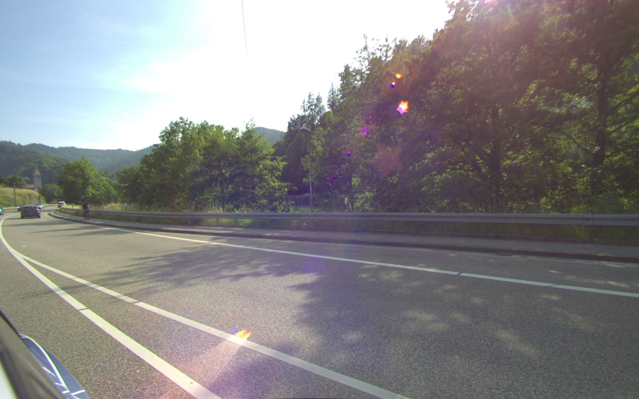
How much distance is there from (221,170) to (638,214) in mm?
23475

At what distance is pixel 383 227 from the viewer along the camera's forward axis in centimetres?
1318

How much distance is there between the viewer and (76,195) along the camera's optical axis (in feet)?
243

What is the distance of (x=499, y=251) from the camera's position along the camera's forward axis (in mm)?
9291

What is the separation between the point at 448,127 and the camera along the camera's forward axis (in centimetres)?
1467

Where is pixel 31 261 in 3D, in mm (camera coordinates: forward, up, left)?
(9481, -1746, 8073)

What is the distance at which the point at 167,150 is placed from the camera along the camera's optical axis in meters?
35.6

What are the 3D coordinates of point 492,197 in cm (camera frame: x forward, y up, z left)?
(1180, 3, -632)

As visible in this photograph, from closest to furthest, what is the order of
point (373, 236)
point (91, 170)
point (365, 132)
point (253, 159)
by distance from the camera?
point (373, 236)
point (365, 132)
point (253, 159)
point (91, 170)

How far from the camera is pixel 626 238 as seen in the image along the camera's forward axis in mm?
8942

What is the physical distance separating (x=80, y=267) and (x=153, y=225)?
13570 millimetres

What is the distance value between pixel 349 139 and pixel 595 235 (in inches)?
598

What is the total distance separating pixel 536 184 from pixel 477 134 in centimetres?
310

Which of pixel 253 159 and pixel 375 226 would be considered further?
pixel 253 159

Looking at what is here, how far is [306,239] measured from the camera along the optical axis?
1280 cm

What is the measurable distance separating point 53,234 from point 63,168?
245ft

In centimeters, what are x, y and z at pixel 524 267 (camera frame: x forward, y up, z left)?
(753, -152, -476)

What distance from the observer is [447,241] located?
10.9 metres

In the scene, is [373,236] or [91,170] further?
[91,170]

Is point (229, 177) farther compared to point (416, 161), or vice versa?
point (229, 177)

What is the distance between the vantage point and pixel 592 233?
373 inches

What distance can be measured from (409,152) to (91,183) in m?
82.7

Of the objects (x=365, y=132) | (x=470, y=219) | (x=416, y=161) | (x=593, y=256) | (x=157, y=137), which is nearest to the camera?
(x=593, y=256)
